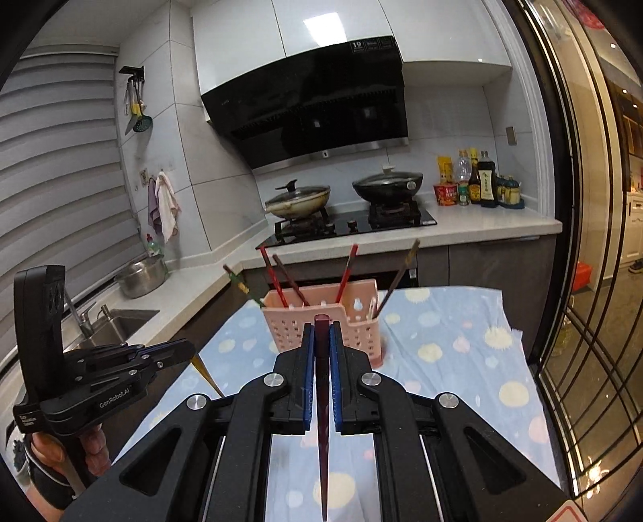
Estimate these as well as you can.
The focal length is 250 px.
The estimated distance from the sink at (117, 321) to the spot at (370, 213) is 1.216 m.
In camera coordinates, the sink at (117, 321) has a depth of 0.727 m.
Compared with the spot at (385, 396), the spot at (209, 212) is farther from the lens by 0.930 m.
From the viewpoint of this photo, the spot at (320, 290) is 0.419 m away.
